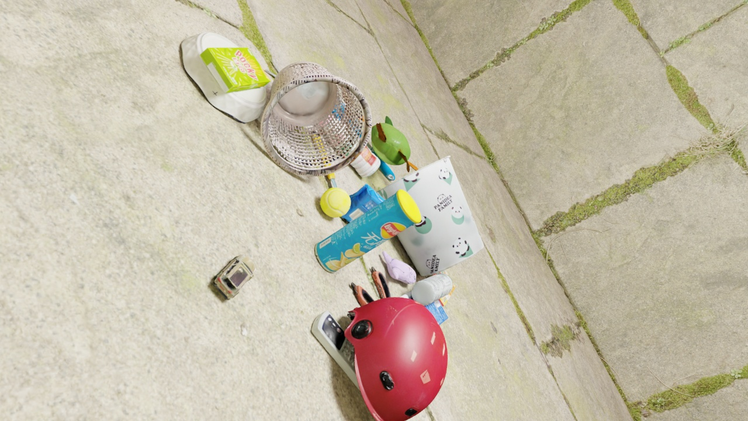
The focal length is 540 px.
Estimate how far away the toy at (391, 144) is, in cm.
145.2
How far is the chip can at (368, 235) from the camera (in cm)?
103.1
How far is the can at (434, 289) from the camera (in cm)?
128.9
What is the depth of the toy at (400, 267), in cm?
128.1
